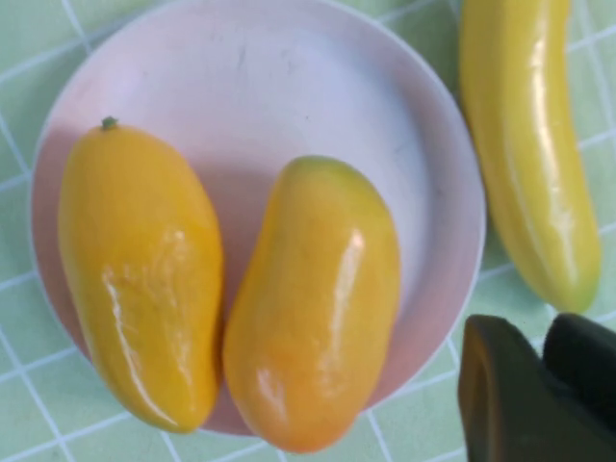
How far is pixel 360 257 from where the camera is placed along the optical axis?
217 millimetres

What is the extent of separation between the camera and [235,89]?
0.834 feet

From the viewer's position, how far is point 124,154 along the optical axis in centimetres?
22.5

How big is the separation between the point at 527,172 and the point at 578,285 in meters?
0.058

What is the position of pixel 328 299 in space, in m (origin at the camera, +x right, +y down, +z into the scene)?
(0.009, 0.021, 0.217)

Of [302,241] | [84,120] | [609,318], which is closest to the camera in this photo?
[302,241]

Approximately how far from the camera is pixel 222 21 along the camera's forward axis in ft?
0.781

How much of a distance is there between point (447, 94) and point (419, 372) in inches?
5.09

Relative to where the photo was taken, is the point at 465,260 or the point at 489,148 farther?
the point at 465,260

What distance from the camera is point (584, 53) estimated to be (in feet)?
0.836

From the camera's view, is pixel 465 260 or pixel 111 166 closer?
pixel 111 166

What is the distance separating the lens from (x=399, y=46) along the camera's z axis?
0.232m

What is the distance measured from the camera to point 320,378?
0.221 metres

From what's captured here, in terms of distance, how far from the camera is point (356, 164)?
261 millimetres

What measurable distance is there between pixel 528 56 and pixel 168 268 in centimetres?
15.9

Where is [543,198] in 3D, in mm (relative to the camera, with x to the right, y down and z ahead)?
(96, -18, 236)

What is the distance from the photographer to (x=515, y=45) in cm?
21.8

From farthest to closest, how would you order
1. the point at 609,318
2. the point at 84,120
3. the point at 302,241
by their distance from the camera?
the point at 609,318 → the point at 84,120 → the point at 302,241

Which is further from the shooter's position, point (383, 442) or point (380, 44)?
point (383, 442)

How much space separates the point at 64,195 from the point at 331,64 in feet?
0.398

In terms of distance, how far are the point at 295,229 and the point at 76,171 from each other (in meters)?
0.087

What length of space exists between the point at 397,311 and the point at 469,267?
3.8 cm

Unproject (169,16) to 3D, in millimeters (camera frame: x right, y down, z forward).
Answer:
(-53, -90, 232)
